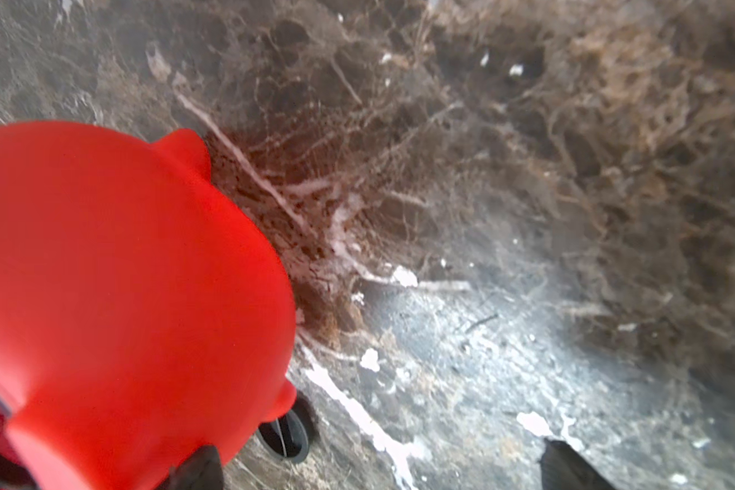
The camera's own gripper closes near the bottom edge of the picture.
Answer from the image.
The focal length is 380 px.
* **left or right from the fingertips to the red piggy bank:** Left.
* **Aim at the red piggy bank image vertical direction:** Up.
